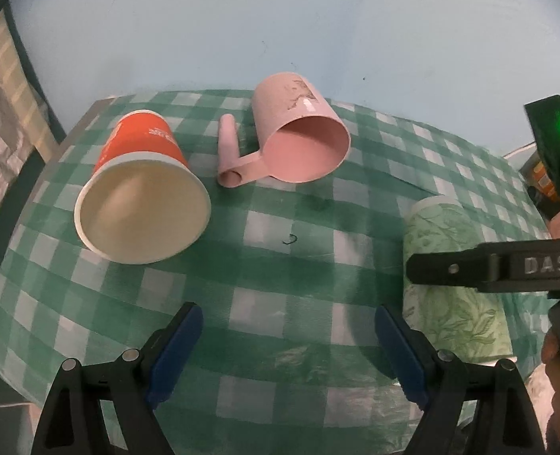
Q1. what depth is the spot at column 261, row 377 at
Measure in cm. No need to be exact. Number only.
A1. 13

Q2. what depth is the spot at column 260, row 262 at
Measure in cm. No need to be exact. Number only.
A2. 17

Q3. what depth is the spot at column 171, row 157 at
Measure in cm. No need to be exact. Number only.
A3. 12

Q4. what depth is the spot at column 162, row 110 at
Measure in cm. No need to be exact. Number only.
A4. 26

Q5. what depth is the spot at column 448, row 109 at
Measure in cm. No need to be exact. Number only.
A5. 30

